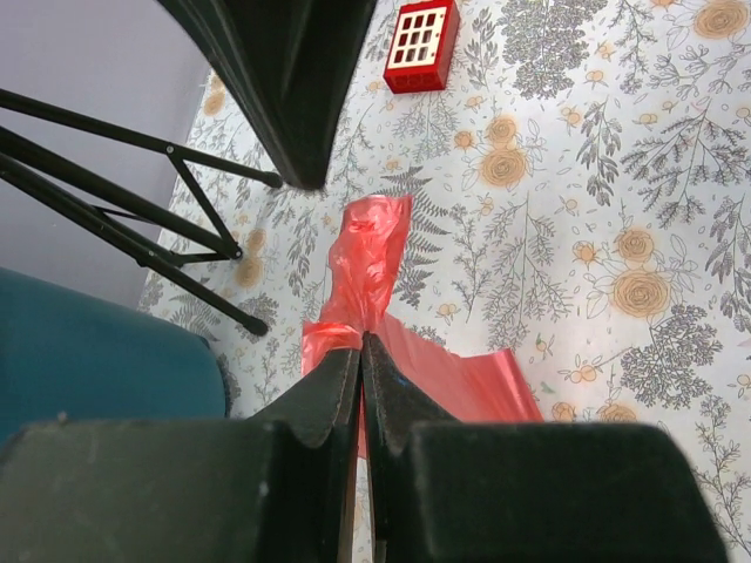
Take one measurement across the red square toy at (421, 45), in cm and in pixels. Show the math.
Real size ≈ 6.9 cm
Edges: (392, 40), (452, 52)
Size in the image = √((452 − 392)² + (52 − 40)²) = 61 px
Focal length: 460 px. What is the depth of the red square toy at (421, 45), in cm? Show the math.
Depth = focal length × real size ÷ size in the image = 460 × 6.9 ÷ 61 = 52.0 cm
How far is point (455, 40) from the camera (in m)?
0.520
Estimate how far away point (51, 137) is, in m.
0.541
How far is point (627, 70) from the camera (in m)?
0.427
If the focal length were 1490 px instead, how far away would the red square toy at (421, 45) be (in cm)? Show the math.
Depth = focal length × real size ÷ size in the image = 1490 × 6.9 ÷ 61 = 168.5 cm
